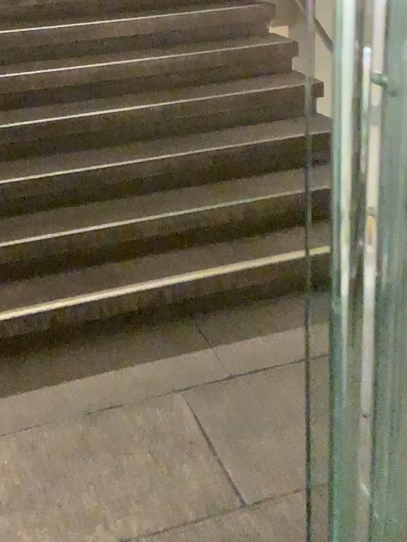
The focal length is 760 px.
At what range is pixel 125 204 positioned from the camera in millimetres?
3229

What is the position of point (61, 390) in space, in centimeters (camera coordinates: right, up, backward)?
(-48, -40, -261)

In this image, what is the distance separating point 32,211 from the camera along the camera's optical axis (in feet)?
10.5

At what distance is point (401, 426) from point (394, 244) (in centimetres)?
27

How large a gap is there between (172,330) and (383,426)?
1.83 metres

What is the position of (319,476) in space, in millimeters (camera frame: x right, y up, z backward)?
(306, -543, -2084)

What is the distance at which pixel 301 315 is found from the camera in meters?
2.96

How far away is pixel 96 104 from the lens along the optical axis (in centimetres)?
357

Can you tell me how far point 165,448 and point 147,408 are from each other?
0.21 metres

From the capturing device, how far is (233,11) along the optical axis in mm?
4167

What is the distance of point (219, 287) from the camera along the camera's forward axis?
10.0ft

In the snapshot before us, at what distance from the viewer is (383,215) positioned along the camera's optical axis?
3.25ft

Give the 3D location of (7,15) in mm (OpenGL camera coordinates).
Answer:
(-1029, 1341, -3870)

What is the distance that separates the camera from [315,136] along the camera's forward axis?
356 centimetres

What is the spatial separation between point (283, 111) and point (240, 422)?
1.78 metres

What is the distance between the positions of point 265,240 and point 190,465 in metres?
1.22

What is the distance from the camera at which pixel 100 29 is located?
3879mm
